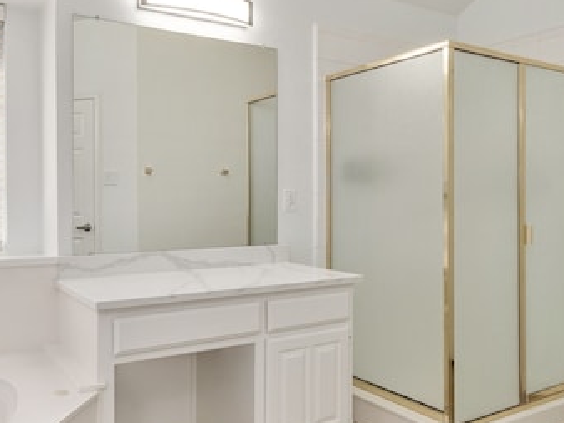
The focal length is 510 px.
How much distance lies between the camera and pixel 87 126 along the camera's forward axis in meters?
2.04

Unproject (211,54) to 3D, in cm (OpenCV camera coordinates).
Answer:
(-34, -75, 238)

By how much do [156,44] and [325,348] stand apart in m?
1.50

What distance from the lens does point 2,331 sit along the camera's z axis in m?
1.92

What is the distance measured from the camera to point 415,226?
2.48 meters

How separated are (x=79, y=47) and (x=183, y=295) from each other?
1.12 meters

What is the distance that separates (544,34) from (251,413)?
2.60 m

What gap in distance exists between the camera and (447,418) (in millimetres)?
2371

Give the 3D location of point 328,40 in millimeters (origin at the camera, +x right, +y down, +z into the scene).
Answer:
(241, -930, 2826)

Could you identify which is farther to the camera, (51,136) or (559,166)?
(559,166)

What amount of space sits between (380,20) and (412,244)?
139 centimetres

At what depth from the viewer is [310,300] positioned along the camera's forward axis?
2.16 metres

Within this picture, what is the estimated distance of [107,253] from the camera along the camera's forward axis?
212cm

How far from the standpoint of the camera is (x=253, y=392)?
204cm

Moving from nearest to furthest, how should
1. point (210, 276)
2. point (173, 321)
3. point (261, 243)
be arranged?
point (173, 321) < point (210, 276) < point (261, 243)

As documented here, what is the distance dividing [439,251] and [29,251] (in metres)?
1.80

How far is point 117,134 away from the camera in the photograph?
2110mm

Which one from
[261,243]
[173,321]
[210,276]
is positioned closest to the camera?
[173,321]

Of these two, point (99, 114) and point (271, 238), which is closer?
point (99, 114)

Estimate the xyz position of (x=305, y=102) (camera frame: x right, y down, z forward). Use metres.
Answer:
(0.11, -0.58, 2.77)

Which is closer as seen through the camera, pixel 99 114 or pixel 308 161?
pixel 99 114

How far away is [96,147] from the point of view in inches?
81.1

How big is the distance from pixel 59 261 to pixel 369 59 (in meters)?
2.04
